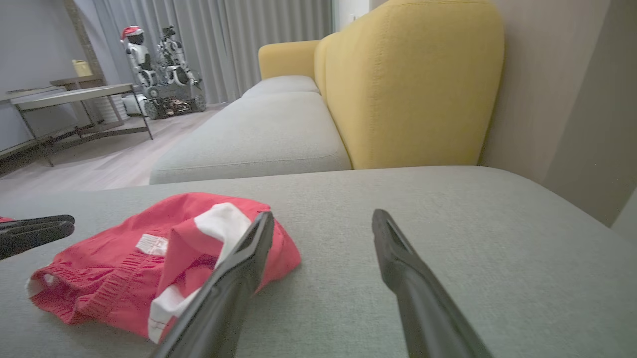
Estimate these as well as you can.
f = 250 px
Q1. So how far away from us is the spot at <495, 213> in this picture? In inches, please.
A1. Measured from the camera, the spot at <495, 213> is 12.4 in away.

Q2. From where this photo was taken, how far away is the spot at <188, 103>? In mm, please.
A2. The depth of the spot at <188, 103> is 3028 mm.

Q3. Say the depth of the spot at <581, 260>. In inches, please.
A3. Relative to the camera, the spot at <581, 260> sits at a depth of 9.4 in.

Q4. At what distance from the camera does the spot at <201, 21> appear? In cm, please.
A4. The depth of the spot at <201, 21> is 308.5 cm.

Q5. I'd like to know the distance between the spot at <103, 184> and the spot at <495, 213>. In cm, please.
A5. Measured point to point, the spot at <103, 184> and the spot at <495, 213> are 182.4 cm apart.

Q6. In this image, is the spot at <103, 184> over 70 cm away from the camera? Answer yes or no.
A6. Yes.

